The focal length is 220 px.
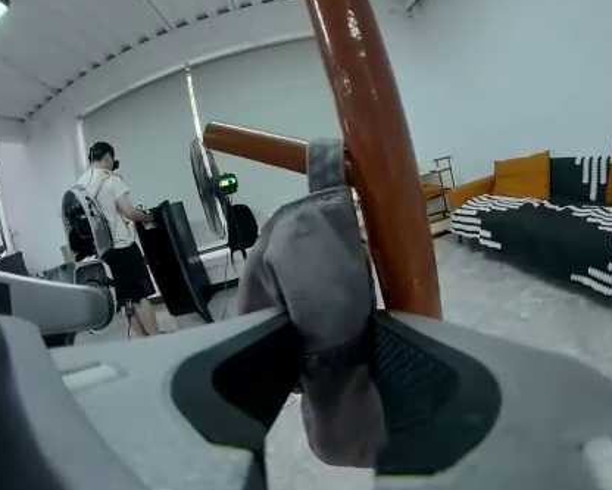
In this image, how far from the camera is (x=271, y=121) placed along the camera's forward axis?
217.5cm

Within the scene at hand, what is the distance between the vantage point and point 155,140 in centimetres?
220.6

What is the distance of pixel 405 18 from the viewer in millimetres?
1574

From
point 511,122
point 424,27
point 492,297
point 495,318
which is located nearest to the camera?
point 495,318

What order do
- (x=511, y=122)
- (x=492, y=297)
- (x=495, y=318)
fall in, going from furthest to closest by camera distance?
1. (x=511, y=122)
2. (x=492, y=297)
3. (x=495, y=318)

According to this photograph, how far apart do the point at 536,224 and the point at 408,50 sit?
224.7cm

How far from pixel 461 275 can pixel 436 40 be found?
244.1cm

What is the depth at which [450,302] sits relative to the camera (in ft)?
3.902

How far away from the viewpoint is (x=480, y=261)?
1391mm

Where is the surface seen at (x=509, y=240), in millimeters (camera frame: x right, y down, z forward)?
(1289, 27, 1081)

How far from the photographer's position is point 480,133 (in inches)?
61.68

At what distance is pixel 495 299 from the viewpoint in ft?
3.355

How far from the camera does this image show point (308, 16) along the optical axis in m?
1.615

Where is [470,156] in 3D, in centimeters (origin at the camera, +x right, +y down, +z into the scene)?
(172.1, -88.5, 182.1)

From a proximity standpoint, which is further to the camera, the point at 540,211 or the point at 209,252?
the point at 209,252

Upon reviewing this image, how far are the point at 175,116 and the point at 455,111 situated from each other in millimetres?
3130

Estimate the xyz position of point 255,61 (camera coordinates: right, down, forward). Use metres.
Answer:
(-0.645, -1.999, 1.964)

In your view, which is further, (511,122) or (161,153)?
(161,153)

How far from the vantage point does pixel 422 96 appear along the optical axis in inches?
73.10

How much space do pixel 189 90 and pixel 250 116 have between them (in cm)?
82.5

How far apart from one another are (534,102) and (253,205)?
280.3 cm

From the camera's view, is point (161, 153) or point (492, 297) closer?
point (492, 297)

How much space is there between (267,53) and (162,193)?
2.007m
